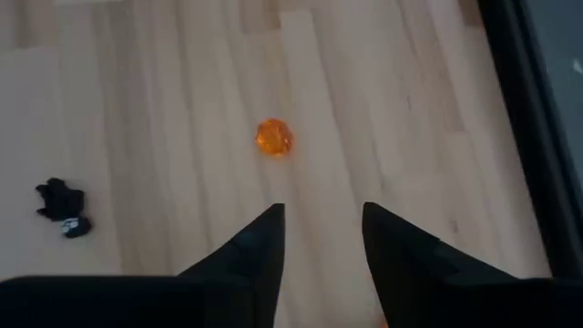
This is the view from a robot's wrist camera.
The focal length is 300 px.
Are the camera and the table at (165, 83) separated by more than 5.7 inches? yes
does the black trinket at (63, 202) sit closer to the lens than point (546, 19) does yes
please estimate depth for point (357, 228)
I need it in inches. That's 7.6 inches.
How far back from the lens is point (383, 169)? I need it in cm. It's roughly 20.0 centimetres from the lens.
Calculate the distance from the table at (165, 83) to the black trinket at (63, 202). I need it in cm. That's roughly 8.9 centimetres.
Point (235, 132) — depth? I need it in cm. That's 18.9 centimetres.
